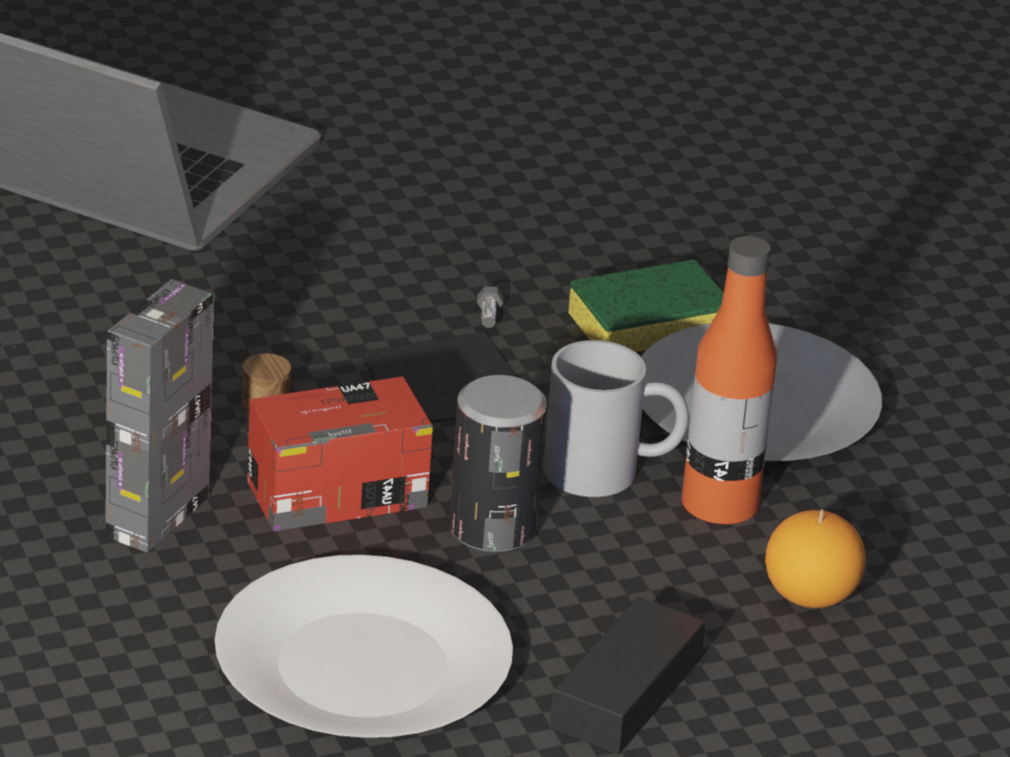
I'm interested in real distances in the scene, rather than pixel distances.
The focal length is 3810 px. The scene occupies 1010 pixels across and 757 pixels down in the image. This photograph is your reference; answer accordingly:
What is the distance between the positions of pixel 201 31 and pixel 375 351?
0.56 m

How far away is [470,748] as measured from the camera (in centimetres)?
267.4

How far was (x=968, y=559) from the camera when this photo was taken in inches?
114.21

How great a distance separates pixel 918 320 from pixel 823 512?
40.1 cm

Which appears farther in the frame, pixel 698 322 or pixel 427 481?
pixel 698 322

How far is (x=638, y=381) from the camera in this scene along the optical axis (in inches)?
114.20

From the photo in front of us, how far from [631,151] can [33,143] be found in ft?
1.79

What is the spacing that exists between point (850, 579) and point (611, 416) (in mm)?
230

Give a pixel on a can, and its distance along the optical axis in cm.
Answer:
[497, 463], 282.0 cm

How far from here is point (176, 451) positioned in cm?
283.0

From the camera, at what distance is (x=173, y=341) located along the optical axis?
109.04 inches

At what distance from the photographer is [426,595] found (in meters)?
2.80

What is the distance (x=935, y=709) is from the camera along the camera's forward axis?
2745 millimetres

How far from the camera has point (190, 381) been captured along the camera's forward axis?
281.4 cm

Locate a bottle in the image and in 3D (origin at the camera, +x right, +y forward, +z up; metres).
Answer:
[732,395], at (0.170, 2.855, -0.013)

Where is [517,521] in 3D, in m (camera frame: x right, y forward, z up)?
(0.009, 2.855, -0.107)

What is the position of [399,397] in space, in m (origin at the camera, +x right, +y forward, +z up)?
(-0.080, 2.898, -0.014)

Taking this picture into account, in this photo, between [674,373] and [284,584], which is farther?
[674,373]

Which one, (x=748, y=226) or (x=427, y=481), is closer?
(x=427, y=481)
